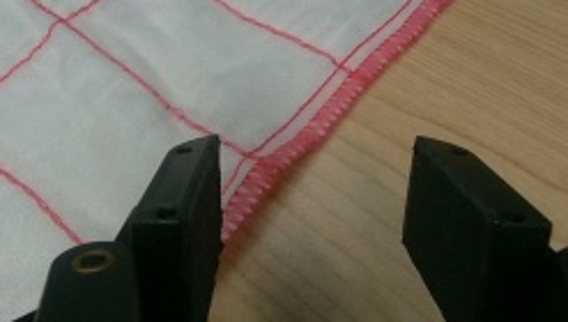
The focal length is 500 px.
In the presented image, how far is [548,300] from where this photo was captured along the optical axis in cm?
7.1

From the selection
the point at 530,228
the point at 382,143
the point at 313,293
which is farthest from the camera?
the point at 382,143

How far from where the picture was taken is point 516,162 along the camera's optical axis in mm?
146

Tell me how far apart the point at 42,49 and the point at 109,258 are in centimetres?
12.0

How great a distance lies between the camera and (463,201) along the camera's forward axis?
79mm

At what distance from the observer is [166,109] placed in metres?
0.151

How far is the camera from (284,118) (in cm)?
15.1

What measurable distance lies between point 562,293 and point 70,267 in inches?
2.59

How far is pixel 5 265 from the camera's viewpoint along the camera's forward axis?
0.409 feet

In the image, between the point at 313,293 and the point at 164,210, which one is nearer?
the point at 164,210

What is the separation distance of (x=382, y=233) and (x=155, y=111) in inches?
2.98

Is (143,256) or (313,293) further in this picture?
(313,293)

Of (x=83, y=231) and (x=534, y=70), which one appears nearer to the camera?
(x=83, y=231)

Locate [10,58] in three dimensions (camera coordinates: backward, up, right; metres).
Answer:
(-0.159, 0.034, -0.090)

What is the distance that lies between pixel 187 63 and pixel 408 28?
76 millimetres

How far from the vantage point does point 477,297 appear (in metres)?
0.076

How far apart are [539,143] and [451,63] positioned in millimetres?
37

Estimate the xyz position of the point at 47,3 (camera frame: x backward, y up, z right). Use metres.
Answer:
(-0.173, 0.056, -0.084)

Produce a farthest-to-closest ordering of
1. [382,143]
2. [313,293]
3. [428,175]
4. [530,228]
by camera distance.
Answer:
1. [382,143]
2. [313,293]
3. [428,175]
4. [530,228]

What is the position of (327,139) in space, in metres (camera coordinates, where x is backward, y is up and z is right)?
(-0.148, 0.006, 0.013)

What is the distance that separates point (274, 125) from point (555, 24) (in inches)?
4.19

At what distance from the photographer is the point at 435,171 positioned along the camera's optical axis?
3.49 inches

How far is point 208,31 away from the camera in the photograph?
0.552 feet
